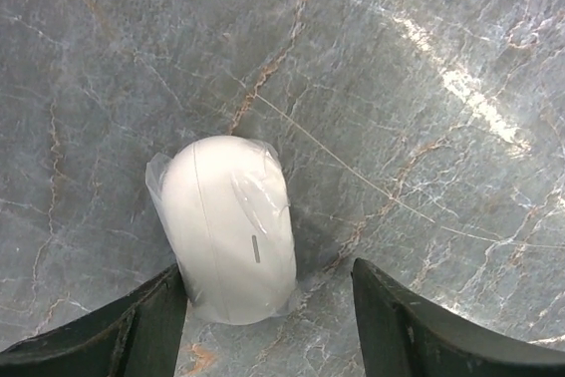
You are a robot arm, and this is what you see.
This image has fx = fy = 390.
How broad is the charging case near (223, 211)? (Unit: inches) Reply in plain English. The width of the charging case near (223, 211) is 1.5 inches.
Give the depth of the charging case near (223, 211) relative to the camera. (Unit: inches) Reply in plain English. The distance between the lens and the charging case near (223, 211) is 4.7 inches.
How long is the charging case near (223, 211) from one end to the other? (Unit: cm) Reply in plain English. The length of the charging case near (223, 211) is about 6.5 centimeters.
